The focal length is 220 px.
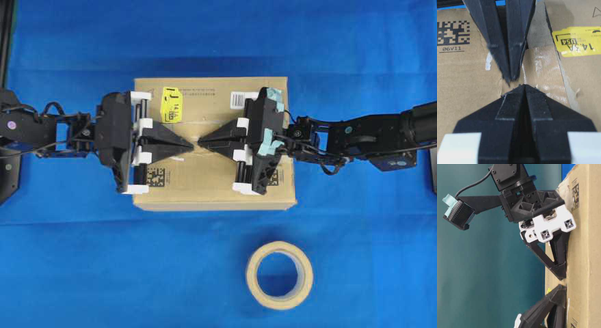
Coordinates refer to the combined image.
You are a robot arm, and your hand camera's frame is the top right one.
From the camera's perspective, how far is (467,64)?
0.191 meters

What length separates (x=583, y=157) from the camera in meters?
0.078

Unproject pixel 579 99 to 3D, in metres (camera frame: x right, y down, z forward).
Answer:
(0.047, 0.014, 0.173)

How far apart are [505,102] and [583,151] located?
5.5 centimetres

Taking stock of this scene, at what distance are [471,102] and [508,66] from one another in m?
0.042

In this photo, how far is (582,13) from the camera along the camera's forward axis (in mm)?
217

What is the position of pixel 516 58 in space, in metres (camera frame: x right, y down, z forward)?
(-0.002, -0.017, 0.159)

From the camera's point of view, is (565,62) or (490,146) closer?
(490,146)

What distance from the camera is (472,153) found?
0.257 feet

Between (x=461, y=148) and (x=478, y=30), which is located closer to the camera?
(x=461, y=148)

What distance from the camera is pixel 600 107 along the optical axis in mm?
170

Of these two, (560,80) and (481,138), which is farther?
(560,80)

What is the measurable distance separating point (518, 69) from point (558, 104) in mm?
54

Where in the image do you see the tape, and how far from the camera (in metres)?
(545, 73), 0.180 metres

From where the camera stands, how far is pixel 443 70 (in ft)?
0.621

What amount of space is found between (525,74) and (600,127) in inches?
2.76

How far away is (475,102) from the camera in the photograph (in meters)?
0.174

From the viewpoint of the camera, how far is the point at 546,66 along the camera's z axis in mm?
183
